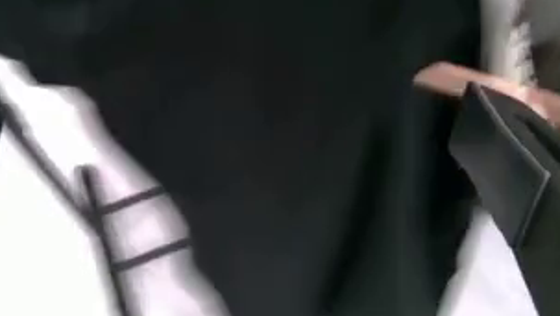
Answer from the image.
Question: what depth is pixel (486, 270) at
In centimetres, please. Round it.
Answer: 124 centimetres.

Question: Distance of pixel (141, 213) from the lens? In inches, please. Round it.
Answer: 52 inches.

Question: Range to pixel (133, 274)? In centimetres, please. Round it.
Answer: 125 centimetres.

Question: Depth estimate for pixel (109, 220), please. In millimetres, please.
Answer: 1303 millimetres.

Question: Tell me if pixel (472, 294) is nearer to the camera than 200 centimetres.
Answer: Yes.

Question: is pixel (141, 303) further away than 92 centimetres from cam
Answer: Yes.

